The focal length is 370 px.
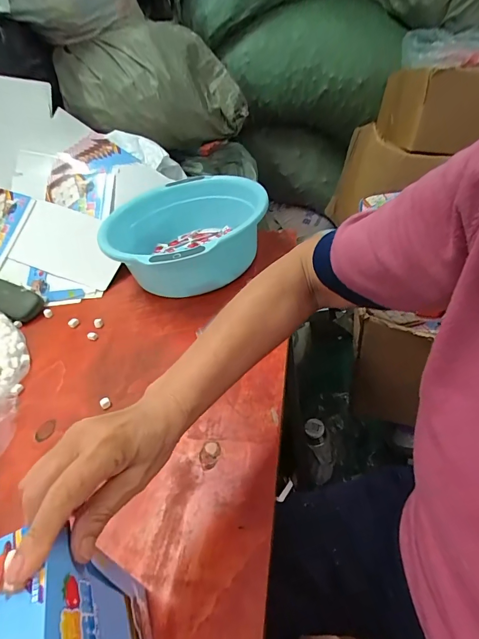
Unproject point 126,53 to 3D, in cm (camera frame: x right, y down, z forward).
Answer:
(-23.1, -54.2, 74.9)

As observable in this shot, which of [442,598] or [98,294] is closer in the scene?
[442,598]

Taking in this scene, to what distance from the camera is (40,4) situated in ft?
2.259

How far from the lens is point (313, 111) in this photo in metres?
1.107

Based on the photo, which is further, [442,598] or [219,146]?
[219,146]

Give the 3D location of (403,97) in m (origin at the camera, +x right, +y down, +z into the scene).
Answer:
(0.385, -0.522, 0.863)

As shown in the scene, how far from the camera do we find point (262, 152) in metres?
1.146

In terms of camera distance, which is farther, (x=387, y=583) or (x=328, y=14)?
(x=328, y=14)

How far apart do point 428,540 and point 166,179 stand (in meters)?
0.805

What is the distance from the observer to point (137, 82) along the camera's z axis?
0.766 metres

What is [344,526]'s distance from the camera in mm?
416

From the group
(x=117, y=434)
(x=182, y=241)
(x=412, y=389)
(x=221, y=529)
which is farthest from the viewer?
(x=182, y=241)

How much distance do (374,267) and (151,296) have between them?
1.453 feet

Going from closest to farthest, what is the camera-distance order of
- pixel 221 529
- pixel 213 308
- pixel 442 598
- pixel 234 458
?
1. pixel 442 598
2. pixel 221 529
3. pixel 234 458
4. pixel 213 308

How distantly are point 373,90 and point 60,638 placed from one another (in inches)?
46.00

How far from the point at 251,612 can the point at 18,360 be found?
19.12 inches

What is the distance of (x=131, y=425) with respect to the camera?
25.5 cm

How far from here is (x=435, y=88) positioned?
770 mm

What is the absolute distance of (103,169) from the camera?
2.554ft

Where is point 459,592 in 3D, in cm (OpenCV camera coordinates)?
(15.3, 18.9, 25.5)

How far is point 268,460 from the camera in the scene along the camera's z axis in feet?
1.294

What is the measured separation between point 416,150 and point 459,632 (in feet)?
2.942

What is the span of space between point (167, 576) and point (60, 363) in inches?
14.17
